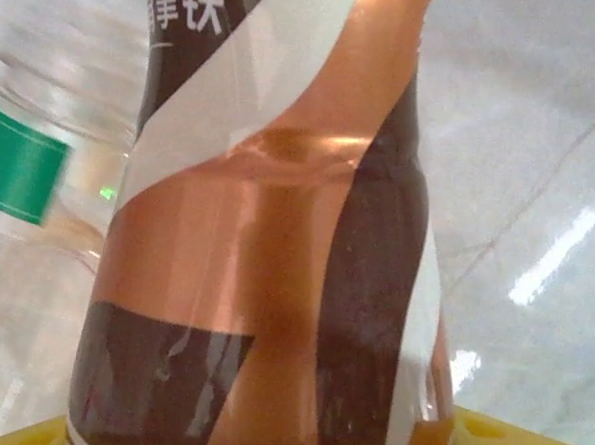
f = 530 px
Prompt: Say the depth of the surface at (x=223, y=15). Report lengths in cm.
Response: Approximately 6.2 centimeters.

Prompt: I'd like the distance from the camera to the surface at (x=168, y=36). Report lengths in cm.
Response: Roughly 6.5 centimeters from the viewpoint.

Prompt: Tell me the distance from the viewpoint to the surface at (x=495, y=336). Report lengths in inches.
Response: It's 5.6 inches away.

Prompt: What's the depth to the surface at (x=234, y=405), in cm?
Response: Approximately 5.4 centimeters.

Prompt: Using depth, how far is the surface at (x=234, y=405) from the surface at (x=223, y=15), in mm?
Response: About 45 millimeters apart.

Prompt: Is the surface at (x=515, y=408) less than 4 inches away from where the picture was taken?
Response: No

